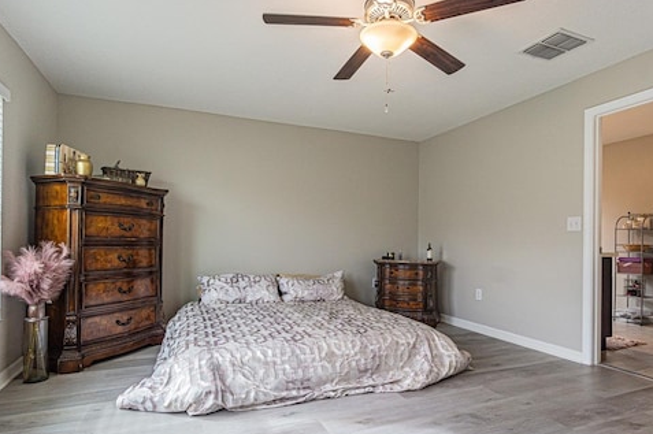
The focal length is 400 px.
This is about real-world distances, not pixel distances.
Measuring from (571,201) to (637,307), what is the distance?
3.43m

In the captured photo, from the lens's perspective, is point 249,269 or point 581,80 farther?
point 249,269

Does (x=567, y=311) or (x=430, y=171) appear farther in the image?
(x=430, y=171)

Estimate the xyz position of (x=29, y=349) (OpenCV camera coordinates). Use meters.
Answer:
(-2.07, 0.93, 2.79)

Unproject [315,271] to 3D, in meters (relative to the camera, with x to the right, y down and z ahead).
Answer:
(-0.13, 0.69, 4.95)

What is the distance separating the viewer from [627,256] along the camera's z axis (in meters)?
5.44

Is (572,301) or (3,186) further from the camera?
(572,301)

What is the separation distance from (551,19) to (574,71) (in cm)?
100

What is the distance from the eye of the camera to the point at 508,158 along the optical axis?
420cm

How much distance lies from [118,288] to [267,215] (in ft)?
5.99

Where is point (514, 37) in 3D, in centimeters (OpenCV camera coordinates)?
(130, -124, 282)

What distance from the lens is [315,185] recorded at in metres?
5.02

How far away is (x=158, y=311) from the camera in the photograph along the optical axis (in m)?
3.83

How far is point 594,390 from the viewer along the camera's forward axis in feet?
8.68

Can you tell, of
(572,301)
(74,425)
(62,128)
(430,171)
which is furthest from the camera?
(430,171)

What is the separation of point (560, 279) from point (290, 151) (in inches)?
126

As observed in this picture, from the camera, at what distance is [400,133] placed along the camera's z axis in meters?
5.27

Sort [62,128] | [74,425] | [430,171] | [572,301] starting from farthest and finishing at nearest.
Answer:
1. [430,171]
2. [62,128]
3. [572,301]
4. [74,425]

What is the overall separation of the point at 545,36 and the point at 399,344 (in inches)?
93.1

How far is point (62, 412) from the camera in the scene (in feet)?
7.51

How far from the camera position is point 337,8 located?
99.8 inches

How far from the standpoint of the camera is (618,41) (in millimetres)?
2844

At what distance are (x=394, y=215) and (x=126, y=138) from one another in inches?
131
